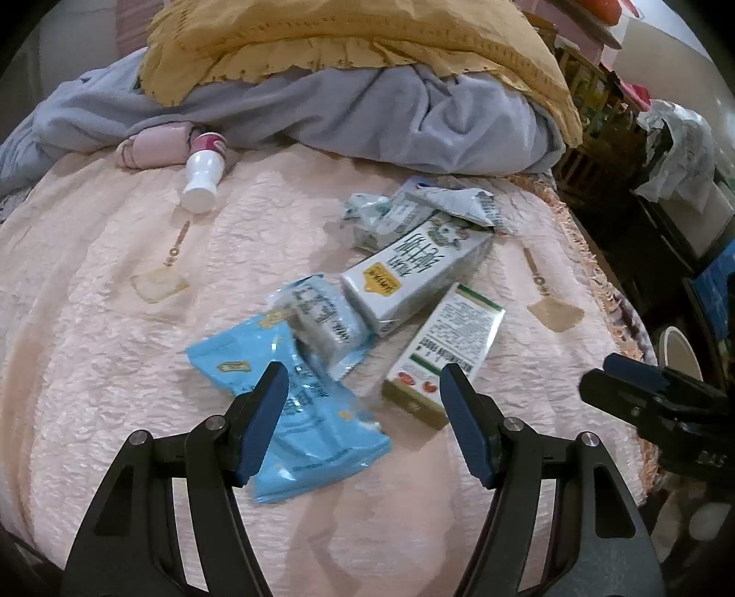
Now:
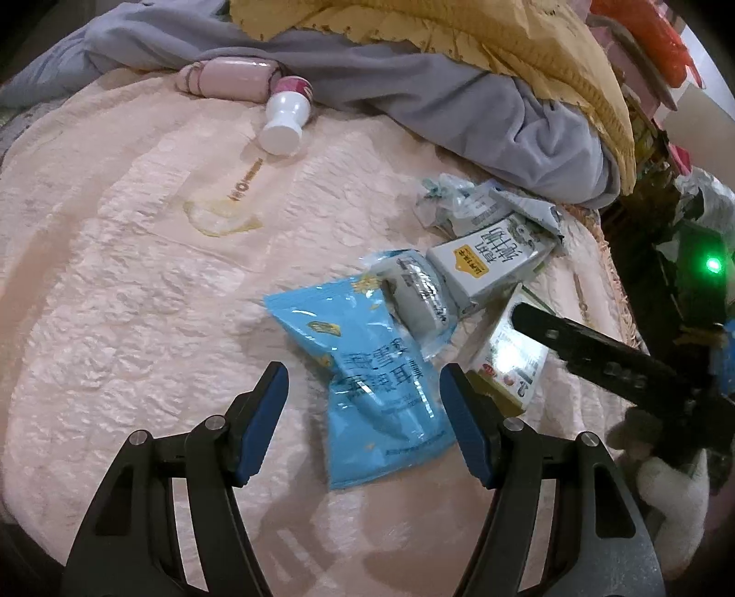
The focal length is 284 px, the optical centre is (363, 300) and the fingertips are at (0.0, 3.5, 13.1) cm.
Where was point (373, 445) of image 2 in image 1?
[281, 463]
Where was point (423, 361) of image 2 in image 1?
[333, 381]
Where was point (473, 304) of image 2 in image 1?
[391, 321]
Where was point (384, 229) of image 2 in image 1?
[300, 260]
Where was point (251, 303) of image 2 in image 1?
[184, 354]
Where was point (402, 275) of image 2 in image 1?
[298, 305]
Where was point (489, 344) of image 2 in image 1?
[408, 352]
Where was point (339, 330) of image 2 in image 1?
[249, 366]
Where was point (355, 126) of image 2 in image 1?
[266, 165]
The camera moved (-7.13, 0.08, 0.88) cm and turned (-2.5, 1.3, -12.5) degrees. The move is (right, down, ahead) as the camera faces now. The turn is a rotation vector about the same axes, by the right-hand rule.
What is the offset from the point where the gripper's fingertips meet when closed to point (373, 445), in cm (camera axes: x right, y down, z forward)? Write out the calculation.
In image 1: (281, 463)
Lens distortion: too large to triangulate
Depth ≈ 12.7 cm
Right of the camera ≈ 0.5 cm
Down from the camera ≈ 7.2 cm
From the fingertips = (right, down, depth) - fingertips = (0.5, 7.2, 12.7) - (0.0, 3.5, 13.1) = (0.5, 3.7, -0.4) cm
Between the fingers? no
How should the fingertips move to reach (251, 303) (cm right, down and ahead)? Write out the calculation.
In image 1: (184, 354)
Lens distortion: too large to triangulate
Depth ≈ 17.0 cm
Right of the camera ≈ -7.1 cm
Down from the camera ≈ 0.2 cm
From the fingertips = (right, down, depth) - fingertips = (-7.1, 0.2, 17.0) - (0.0, 3.5, 13.1) = (-7.1, -3.3, 3.9) cm
Between the fingers? no
